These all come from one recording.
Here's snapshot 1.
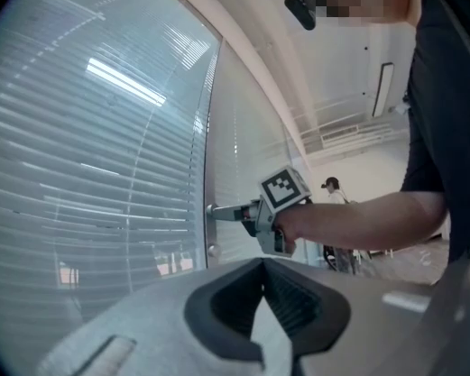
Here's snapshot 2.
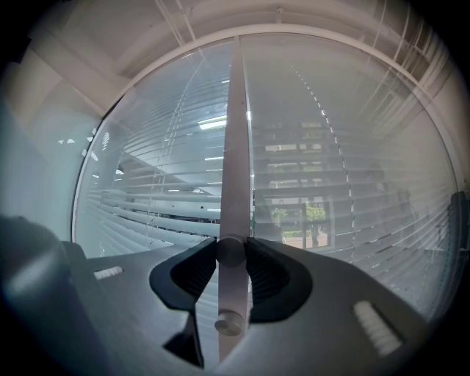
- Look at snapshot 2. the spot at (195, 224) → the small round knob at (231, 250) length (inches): 3
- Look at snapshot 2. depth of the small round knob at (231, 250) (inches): 4
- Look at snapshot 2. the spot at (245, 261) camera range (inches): 4
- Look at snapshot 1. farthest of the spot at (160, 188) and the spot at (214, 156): spot at (214, 156)
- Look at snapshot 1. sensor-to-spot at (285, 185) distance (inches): 9
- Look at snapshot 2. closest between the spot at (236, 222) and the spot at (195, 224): spot at (236, 222)
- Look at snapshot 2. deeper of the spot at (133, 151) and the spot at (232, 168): spot at (133, 151)
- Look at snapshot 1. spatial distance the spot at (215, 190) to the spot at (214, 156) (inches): 4
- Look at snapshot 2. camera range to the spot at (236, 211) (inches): 4
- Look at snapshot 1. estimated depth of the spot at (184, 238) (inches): 11
